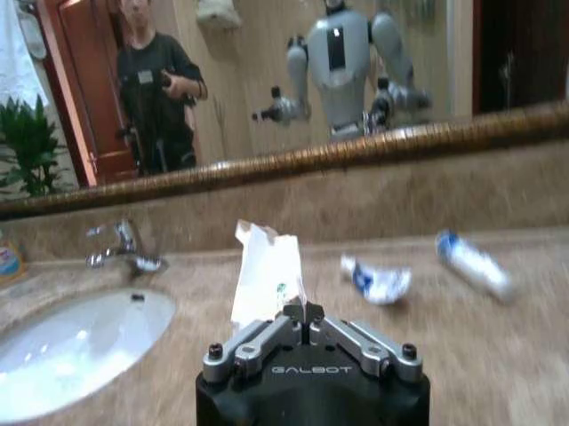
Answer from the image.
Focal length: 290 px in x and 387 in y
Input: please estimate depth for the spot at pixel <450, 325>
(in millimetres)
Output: 408 millimetres.
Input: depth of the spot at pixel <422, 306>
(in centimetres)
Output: 44.9 centimetres.
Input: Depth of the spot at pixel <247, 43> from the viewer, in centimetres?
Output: 279.2 centimetres.
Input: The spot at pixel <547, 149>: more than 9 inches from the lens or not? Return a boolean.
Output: True
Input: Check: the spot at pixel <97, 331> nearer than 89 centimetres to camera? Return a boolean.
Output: True
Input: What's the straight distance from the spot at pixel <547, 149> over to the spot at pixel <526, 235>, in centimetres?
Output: 11.9 centimetres.
